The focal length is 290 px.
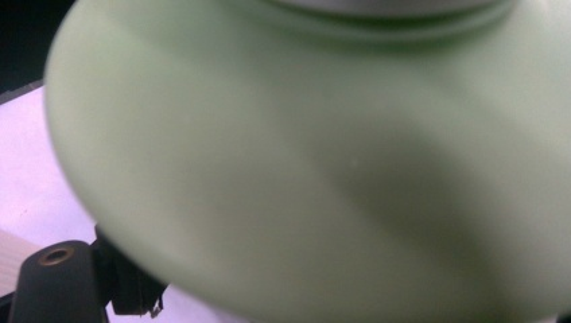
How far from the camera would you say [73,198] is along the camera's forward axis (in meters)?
0.270

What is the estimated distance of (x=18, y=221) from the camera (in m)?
0.256

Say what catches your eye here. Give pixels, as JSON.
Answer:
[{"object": "green bottle", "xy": [310, 167]}]

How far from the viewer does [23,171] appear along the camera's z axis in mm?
284

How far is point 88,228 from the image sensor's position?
255 millimetres

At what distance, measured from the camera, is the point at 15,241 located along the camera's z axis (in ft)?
0.690

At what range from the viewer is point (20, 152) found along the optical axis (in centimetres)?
29.6

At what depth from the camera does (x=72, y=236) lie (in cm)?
25.1
